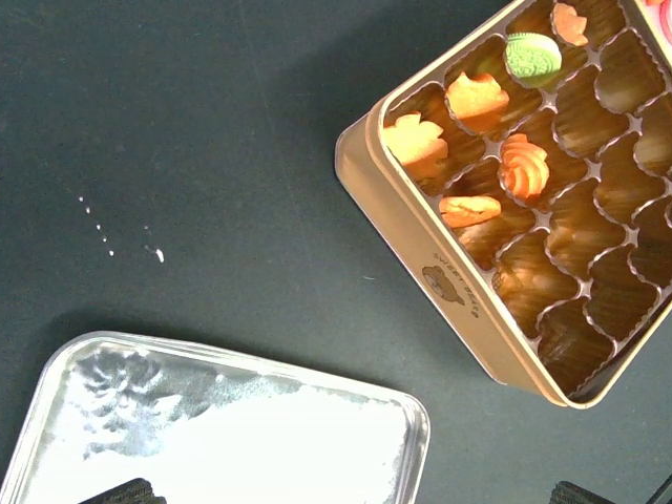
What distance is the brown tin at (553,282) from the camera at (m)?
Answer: 0.235 m
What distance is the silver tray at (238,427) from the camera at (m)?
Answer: 0.216 m
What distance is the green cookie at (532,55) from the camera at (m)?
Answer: 0.232 m
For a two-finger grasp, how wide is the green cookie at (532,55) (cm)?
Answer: 2.1 cm
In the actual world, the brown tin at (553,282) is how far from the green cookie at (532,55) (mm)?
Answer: 117 mm
